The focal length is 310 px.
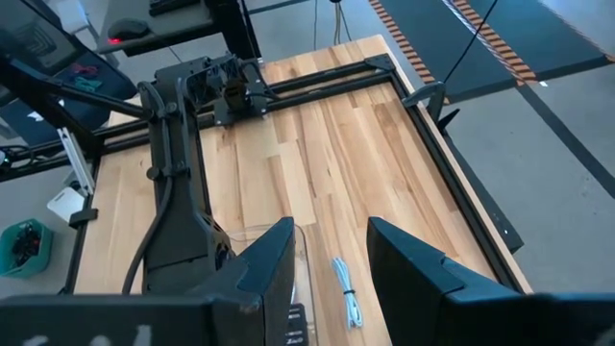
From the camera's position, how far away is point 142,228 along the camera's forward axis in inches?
25.01

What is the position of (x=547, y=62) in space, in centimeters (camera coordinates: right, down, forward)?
(146.8, -68.3, 188.1)

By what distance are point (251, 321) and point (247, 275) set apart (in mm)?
16

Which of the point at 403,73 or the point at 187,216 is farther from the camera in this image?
the point at 403,73

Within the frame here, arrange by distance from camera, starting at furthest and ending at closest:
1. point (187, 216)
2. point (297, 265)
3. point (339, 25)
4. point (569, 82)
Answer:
point (569, 82) → point (339, 25) → point (297, 265) → point (187, 216)

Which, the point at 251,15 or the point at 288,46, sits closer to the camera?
the point at 288,46

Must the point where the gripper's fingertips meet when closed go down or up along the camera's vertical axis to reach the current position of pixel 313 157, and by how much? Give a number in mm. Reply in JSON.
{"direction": "up", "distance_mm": 58}

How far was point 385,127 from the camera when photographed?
0.683 m

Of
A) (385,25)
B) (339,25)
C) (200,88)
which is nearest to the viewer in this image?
(200,88)

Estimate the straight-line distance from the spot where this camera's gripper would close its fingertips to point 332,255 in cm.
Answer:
45.6

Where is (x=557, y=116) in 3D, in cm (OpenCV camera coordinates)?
(134.6, -31.4, 165.3)

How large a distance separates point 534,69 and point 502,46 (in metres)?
0.273

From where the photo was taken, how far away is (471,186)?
0.571m

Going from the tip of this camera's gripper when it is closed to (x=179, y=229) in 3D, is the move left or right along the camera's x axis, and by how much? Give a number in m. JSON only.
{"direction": "left", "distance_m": 0.123}

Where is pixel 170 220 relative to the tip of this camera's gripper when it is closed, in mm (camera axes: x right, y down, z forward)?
(-132, 22, 174)

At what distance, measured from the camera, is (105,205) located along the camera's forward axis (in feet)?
2.239

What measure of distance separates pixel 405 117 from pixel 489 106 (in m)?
1.372

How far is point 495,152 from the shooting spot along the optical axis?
5.217 ft

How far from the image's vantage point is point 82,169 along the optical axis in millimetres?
691

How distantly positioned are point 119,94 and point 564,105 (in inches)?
88.98

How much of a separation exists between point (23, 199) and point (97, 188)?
1.677 meters

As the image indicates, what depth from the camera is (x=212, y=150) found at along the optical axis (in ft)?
2.364

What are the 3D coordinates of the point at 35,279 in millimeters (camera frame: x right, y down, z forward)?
(-1350, 518, 1562)

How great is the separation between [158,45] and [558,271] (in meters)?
1.680

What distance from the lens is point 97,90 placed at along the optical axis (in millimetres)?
1406

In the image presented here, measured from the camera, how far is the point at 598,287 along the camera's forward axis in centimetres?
120.1

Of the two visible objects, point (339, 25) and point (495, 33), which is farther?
point (495, 33)
